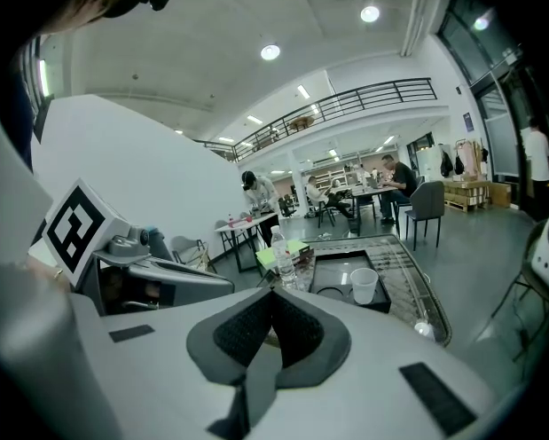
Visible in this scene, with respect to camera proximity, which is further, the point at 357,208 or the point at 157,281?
the point at 357,208

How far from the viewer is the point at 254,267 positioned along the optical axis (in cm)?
197.3

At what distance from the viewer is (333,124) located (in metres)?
3.30

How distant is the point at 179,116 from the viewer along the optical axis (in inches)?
136.23

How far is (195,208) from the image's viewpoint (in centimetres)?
232.6

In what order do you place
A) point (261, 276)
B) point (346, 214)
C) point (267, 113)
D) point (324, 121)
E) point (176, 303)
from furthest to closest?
1. point (267, 113)
2. point (324, 121)
3. point (346, 214)
4. point (261, 276)
5. point (176, 303)

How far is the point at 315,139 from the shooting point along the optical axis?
12.270 feet

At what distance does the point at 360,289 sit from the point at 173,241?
7.912 ft

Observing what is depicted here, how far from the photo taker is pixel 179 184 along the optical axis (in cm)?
208.7

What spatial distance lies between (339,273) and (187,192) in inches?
104.80

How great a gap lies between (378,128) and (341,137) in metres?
1.20

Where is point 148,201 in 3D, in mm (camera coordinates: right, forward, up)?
(-1916, 1584, 287)

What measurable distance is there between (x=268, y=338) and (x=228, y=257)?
2.54 meters

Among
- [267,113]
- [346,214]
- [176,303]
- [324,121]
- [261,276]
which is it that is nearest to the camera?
[176,303]

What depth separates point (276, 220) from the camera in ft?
6.76

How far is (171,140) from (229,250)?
8.335 ft

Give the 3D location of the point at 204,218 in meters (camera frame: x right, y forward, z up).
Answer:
(-1.382, 2.468, 0.030)

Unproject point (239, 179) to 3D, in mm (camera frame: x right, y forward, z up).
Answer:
(-982, 3585, 1127)

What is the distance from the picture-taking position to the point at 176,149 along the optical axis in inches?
81.25

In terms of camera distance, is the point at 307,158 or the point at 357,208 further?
the point at 307,158

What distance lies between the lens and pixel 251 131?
4646 mm

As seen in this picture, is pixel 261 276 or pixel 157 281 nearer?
pixel 157 281

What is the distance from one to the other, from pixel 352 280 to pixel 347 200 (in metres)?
3.36
